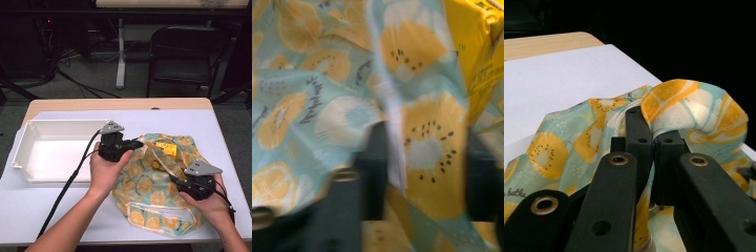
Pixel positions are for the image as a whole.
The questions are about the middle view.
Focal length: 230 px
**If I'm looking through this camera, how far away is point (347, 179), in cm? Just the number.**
6.7

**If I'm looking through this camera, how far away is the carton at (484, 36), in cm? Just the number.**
8.9

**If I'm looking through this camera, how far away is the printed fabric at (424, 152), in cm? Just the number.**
7.9

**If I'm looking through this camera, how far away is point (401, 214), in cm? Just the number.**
8.2

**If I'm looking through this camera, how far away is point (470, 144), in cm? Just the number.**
7.6

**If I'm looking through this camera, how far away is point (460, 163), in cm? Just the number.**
7.4

